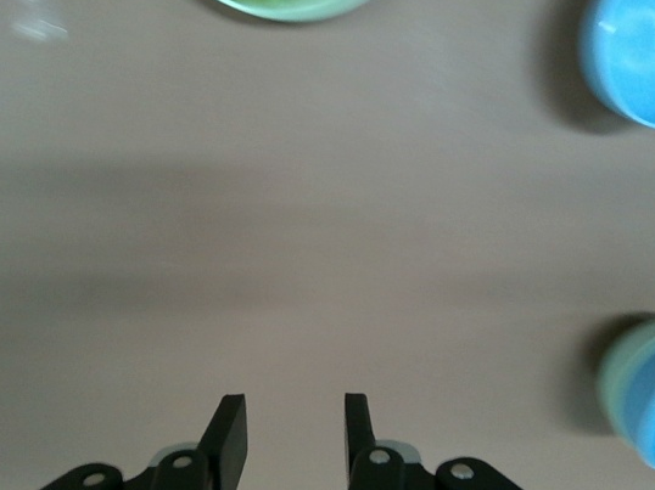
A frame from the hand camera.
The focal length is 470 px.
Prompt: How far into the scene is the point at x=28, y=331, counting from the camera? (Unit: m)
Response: 0.381

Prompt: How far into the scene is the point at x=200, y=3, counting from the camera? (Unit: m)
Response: 0.328

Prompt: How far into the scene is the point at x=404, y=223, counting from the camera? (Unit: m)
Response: 0.391

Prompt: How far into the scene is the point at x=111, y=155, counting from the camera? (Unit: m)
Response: 0.352

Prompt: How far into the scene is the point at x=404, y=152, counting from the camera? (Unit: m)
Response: 0.374

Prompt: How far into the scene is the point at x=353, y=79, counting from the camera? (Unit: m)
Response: 0.355

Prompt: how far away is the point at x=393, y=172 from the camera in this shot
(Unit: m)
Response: 0.378

